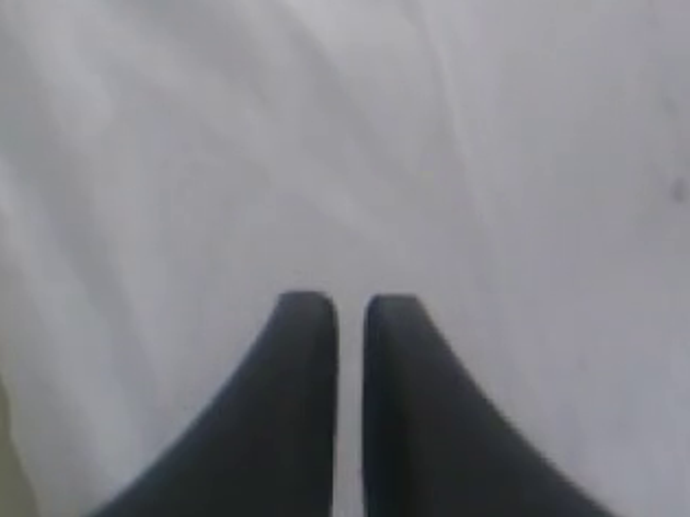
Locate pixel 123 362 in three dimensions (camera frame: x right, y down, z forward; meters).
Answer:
(-0.034, 0.016, 0.169)

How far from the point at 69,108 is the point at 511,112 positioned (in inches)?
3.49

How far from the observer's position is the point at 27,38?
16.1 centimetres

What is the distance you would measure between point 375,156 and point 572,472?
75mm

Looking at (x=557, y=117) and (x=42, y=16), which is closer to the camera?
(x=42, y=16)

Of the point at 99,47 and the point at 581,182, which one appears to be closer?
the point at 99,47

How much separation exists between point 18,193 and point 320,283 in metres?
0.054

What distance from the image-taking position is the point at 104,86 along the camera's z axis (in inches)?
6.58

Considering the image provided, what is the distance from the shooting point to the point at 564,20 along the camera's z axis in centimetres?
21.9

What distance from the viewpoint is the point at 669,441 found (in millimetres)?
231

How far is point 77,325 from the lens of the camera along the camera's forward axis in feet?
0.542

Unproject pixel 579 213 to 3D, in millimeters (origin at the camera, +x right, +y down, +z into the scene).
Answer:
(48, -9, 220)

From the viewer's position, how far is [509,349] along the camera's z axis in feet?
0.688

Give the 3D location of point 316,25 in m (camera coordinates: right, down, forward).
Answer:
(-0.005, -0.041, 0.188)

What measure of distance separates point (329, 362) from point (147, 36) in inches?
3.58

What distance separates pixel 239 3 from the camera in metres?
0.179

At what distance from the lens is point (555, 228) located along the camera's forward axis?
216 millimetres

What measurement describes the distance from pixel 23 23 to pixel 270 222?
51 millimetres

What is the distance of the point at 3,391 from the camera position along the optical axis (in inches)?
6.30
